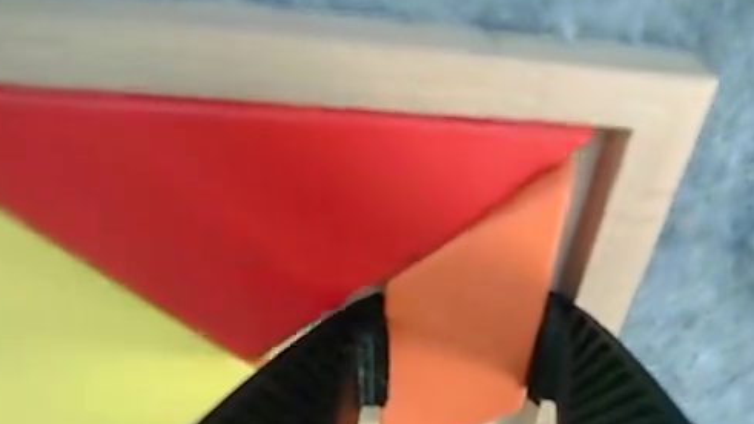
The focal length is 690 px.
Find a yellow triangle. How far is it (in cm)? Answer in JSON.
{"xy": [62, 357], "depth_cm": 11.2}
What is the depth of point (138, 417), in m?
0.123
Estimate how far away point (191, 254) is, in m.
0.100
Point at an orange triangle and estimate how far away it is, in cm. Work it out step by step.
Pixel: (469, 304)
Opposite edges: (386, 294), (539, 327)
Size in pixels = sqrt((539 - 386)**2 + (327 - 294)**2) = 157 px
Physical size ~ 2.6 cm
Depth = focal length * physical size / size in pixels = 690 * 2.6 / 157 = 11.4 cm
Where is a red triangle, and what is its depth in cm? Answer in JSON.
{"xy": [243, 197], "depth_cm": 9.5}
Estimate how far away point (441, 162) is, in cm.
9.4
